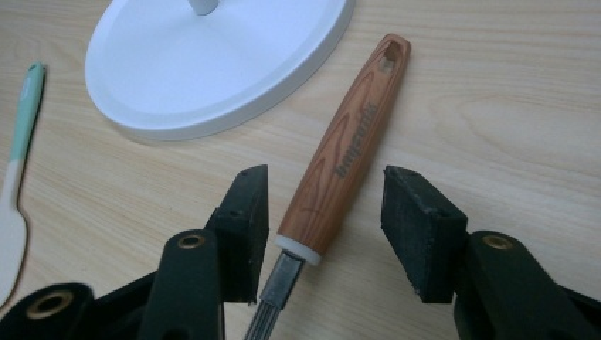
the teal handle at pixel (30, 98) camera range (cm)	24.4
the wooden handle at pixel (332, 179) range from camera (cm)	13.0
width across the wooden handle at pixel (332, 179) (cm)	2.3
